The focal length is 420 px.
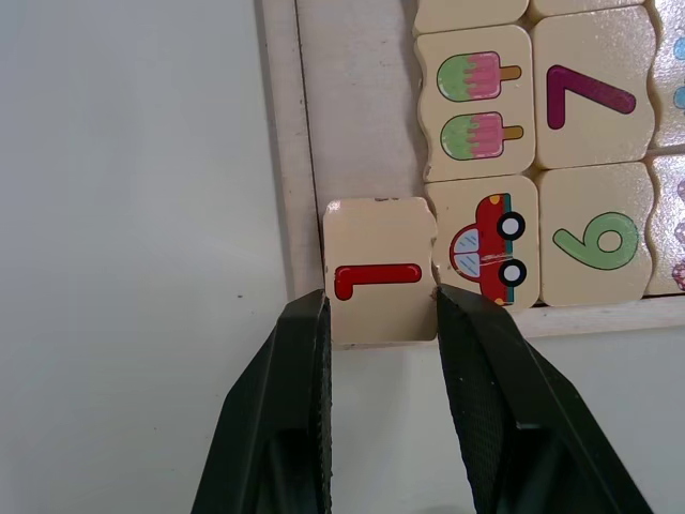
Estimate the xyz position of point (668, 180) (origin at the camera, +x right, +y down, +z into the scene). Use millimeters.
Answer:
(81, -20, 103)

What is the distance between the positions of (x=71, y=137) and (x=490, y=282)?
0.12 metres

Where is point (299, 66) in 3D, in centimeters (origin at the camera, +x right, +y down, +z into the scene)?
(-1.0, -4.8, 10.5)

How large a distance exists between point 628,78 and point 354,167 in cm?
7.0

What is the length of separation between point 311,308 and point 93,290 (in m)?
0.07

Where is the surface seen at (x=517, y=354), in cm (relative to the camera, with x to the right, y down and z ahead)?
(2.9, 1.6, 6.9)

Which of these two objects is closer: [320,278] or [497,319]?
[497,319]

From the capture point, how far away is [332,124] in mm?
107

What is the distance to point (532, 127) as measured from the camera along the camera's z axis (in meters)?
0.10

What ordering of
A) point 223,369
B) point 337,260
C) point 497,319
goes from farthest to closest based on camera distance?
point 223,369
point 337,260
point 497,319

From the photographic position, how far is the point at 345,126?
106mm

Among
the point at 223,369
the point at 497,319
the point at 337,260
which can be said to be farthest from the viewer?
the point at 223,369

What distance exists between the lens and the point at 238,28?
0.10m

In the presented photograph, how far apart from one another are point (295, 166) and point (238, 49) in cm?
3.3

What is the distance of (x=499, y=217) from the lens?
0.350 ft

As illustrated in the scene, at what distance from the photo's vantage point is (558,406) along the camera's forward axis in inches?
2.40

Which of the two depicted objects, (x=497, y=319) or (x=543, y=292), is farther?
(x=543, y=292)

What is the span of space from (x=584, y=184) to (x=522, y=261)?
2.4 cm

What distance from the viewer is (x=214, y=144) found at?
4.32 inches

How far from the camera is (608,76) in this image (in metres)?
0.10

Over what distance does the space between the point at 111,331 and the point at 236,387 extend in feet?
0.23

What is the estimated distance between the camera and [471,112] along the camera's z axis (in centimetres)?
10.3
